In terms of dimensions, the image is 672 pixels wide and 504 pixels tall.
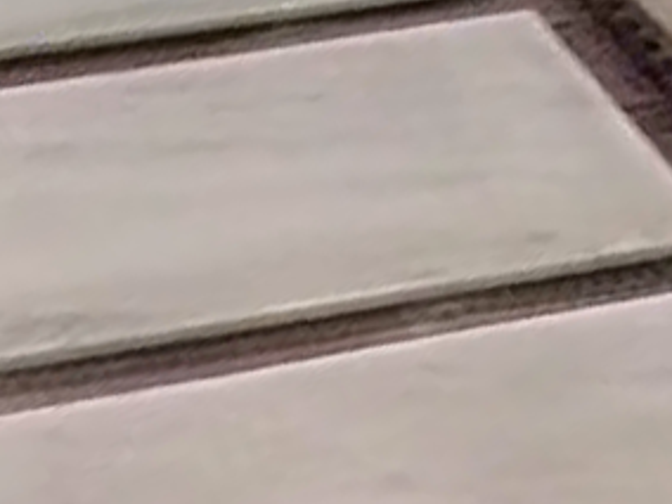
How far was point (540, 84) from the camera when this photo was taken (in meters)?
1.07

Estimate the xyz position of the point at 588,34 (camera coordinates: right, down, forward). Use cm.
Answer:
(17.0, -14.7, 115.2)

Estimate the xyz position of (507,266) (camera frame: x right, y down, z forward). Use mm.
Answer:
(97, 8, 949)

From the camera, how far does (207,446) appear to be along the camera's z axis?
78.7 cm

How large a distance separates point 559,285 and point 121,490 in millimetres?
302

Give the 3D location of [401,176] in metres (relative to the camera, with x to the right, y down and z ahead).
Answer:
(0.039, -0.046, 1.020)

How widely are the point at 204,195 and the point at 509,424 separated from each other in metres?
0.27

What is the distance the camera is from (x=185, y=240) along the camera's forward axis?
97.4 centimetres

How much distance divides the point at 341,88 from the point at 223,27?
22.5 cm

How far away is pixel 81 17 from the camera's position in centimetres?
122.5

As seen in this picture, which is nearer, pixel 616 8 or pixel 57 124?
pixel 57 124

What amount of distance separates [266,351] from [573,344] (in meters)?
0.16

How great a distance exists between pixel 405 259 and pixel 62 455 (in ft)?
0.89

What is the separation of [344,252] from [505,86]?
17.8cm

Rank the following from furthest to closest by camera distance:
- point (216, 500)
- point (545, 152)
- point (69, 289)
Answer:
point (545, 152) → point (69, 289) → point (216, 500)

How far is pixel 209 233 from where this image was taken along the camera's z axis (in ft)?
3.21

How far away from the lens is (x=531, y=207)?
3.262 feet

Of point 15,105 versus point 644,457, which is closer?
point 644,457

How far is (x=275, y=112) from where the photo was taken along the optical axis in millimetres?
1048

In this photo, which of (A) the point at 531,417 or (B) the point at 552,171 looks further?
(B) the point at 552,171

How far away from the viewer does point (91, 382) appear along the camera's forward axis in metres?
0.84

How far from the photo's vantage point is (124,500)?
2.482ft

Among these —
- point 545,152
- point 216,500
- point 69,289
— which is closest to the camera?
point 216,500
